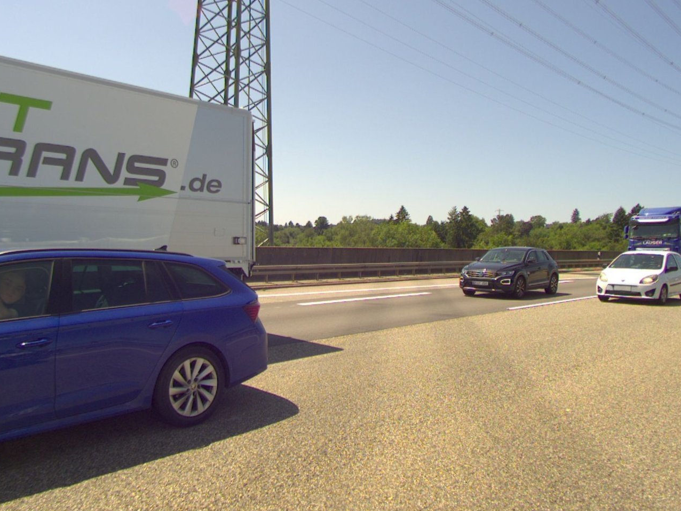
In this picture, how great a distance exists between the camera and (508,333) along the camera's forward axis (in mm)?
9590

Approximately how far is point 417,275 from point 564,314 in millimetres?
13260

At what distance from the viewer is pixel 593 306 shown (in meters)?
14.4

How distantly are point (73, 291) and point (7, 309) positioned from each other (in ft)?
1.47

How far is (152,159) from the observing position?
728cm

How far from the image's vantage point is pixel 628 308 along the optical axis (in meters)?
14.0

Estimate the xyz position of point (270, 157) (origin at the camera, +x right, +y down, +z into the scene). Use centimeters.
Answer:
(-665, -887, 4943)

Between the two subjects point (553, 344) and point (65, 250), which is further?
point (553, 344)

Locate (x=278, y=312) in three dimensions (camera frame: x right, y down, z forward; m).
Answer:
(-1.38, 1.22, 11.70)

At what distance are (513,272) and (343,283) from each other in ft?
22.2

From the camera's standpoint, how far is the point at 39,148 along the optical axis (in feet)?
20.1

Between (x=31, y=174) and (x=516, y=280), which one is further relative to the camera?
(x=516, y=280)

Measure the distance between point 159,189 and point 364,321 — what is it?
195 inches

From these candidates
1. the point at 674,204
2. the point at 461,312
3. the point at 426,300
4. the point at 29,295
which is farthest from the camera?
the point at 674,204

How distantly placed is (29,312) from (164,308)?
3.26 ft

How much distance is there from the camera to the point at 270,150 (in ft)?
162

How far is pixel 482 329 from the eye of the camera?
9.95 m

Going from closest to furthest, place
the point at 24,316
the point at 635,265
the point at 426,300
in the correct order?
1. the point at 24,316
2. the point at 426,300
3. the point at 635,265

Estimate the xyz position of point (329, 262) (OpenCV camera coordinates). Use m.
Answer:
(-0.52, 0.31, 23.14)

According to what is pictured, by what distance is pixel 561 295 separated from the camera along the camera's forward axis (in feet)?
57.1

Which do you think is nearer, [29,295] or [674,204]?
[29,295]

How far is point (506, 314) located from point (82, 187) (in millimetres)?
9318

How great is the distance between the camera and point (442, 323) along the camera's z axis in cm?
1064
